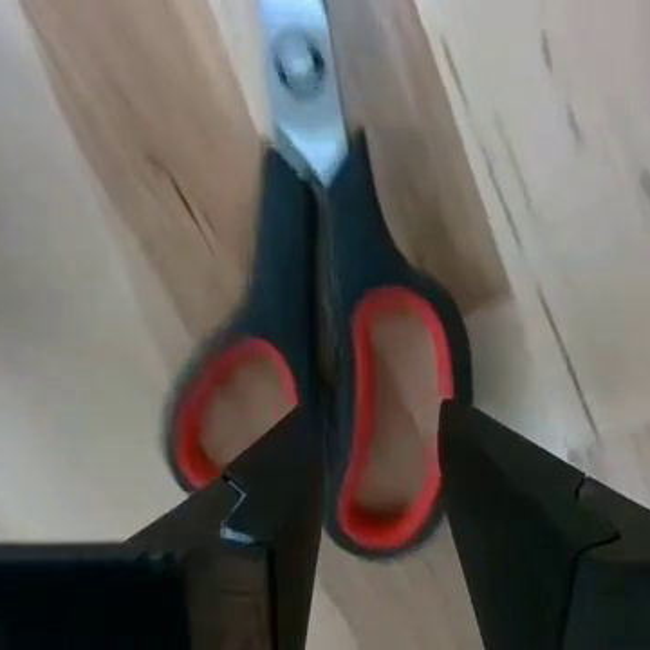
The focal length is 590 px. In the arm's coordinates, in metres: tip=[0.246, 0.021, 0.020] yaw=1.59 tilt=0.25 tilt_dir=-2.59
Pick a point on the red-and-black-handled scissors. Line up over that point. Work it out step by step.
Red-and-black-handled scissors: at (336, 390)
Spot straight below the gripper: (399, 390)
Error right in the image ≈ -0.015 m
Error up in the image ≈ 0.000 m
Image right, in the arm's axes = (cos(yaw), sin(yaw)) = (cos(1.59), sin(1.59)) = (-0.019, 1.000)
Image up, in the arm's axes = (-sin(yaw), cos(yaw)) = (-1.000, -0.019)
Move = error right × image right + error up × image up = -0.015 × (-0.019, 1.000) + 0.000 × (-1.000, -0.019) = (0.000, -0.015) m
Target = tip + move = (0.246, 0.021) + (0.000, -0.015) = (0.246, 0.006) m
Distance to move = √(0.000² + (-0.015)²) = 0.015 m
Lined up before the move (within 0.02 m)? 0.015 < 0.02, so yes
